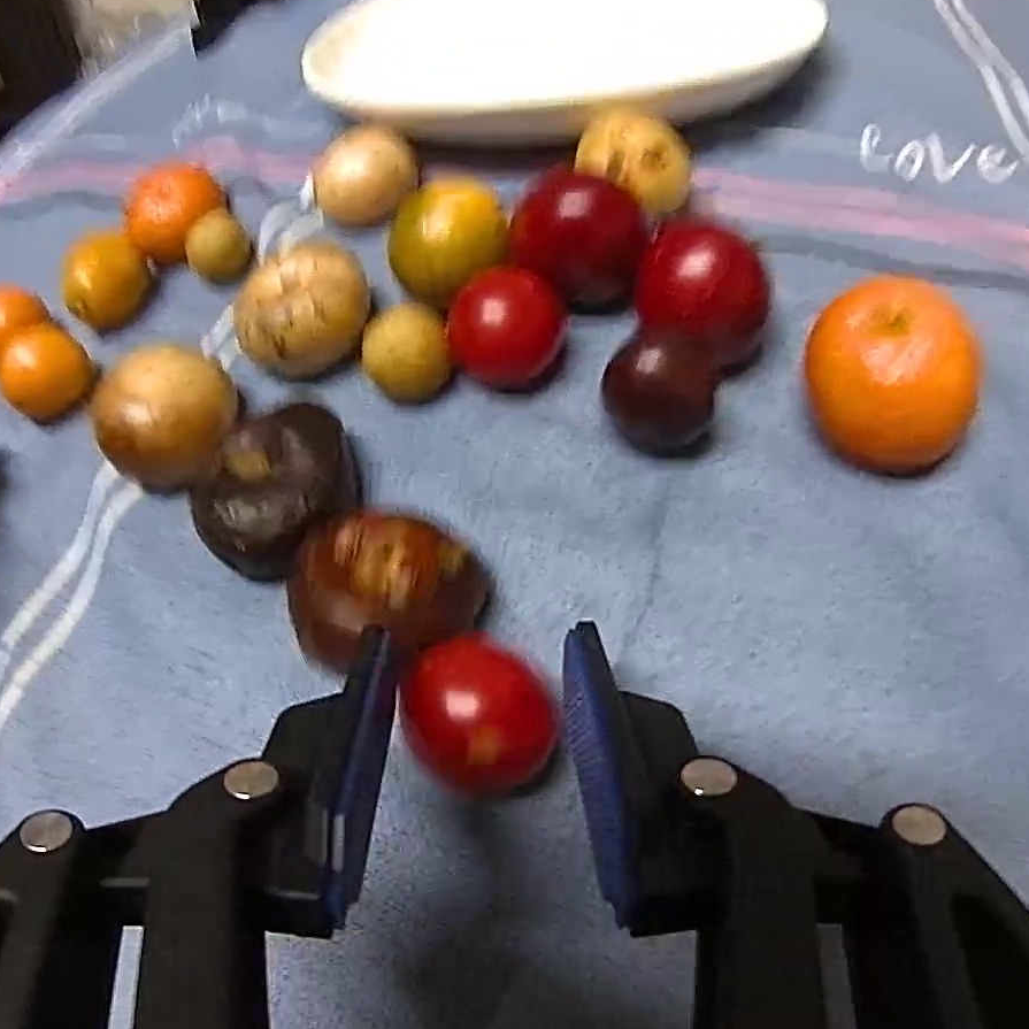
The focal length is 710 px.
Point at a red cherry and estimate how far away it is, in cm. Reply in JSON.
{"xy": [507, 325], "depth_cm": 18.1}
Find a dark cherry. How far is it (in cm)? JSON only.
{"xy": [661, 383], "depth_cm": 15.7}
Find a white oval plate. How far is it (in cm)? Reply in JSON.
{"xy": [507, 45], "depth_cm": 32.9}
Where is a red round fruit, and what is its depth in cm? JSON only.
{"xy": [476, 709], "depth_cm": 11.1}
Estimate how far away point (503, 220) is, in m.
0.204
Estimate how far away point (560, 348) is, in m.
0.201
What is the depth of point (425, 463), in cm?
18.7
